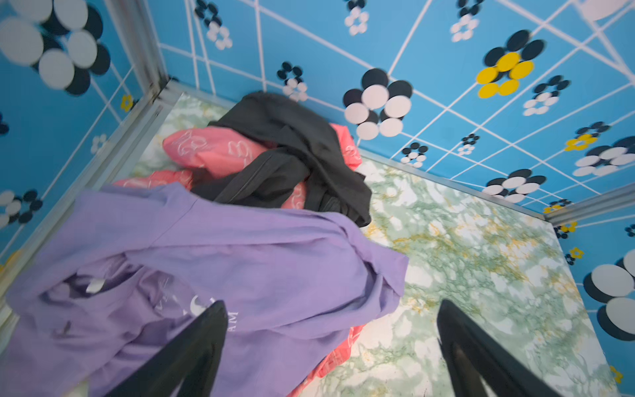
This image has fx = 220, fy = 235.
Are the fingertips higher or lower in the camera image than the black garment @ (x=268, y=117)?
Lower
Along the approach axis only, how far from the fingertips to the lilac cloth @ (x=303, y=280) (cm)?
About 12.3 cm
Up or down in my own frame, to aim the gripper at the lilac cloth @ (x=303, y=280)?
Down
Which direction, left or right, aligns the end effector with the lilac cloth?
Left
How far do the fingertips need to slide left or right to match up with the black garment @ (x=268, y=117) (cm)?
12.0 cm to the left
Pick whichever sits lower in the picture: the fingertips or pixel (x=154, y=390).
Pixel (x=154, y=390)
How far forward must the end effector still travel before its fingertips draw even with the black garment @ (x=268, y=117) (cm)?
About 40.9 cm
